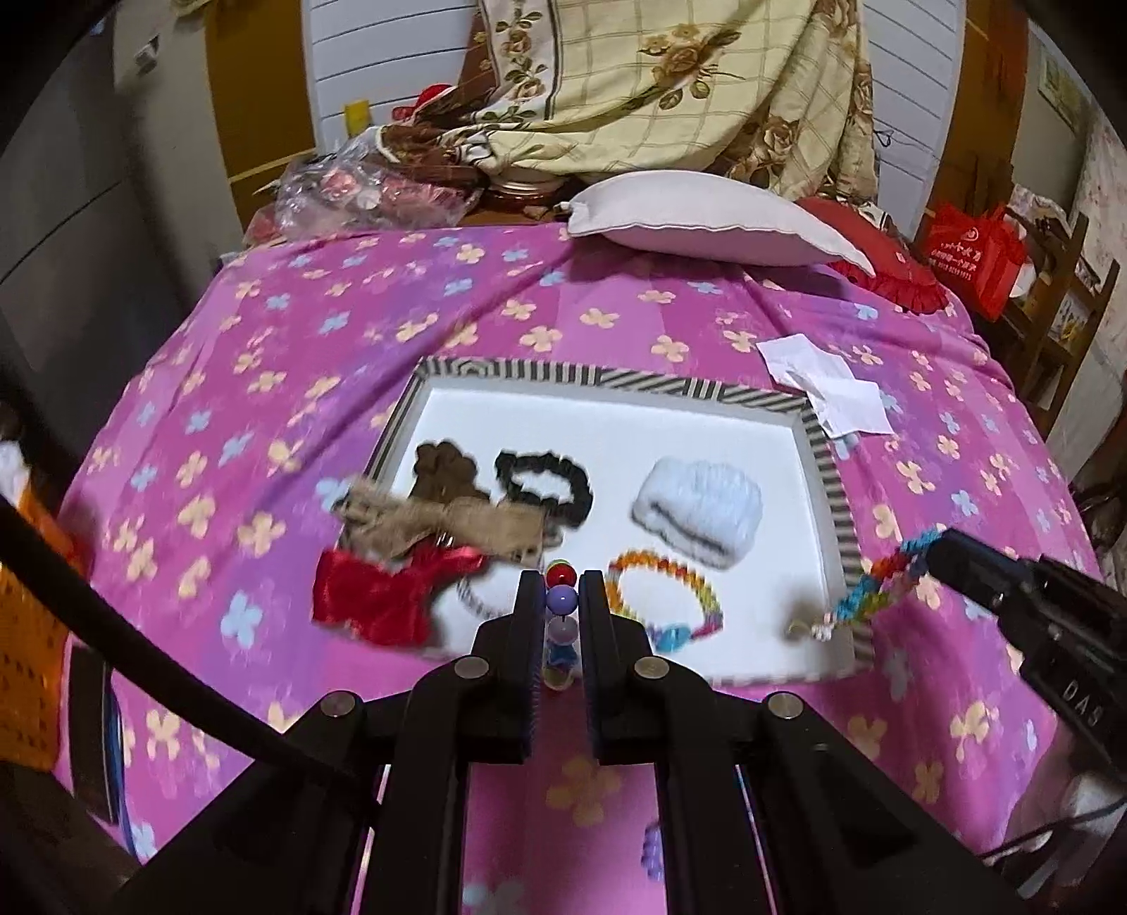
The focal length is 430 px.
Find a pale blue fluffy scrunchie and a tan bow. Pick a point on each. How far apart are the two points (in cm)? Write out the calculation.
Pale blue fluffy scrunchie: pixel (702, 506), depth ~ 25.2 cm
Tan bow: pixel (389, 526), depth ~ 23.1 cm
Gap across the image ~ 18.3 cm
Depth gap = 25.2 - 23.1 = 2.1 cm
Distance = sqrt(gap across the image**2 + depth gap**2) = sqrt(18.3**2 + 2.1**2) = 18.4 cm
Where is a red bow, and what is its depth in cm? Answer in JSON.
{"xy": [381, 604], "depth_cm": 20.8}
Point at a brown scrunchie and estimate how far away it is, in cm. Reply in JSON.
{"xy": [444, 471], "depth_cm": 28.1}
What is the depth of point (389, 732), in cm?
6.5
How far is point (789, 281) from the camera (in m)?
0.518
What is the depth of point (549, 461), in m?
0.302
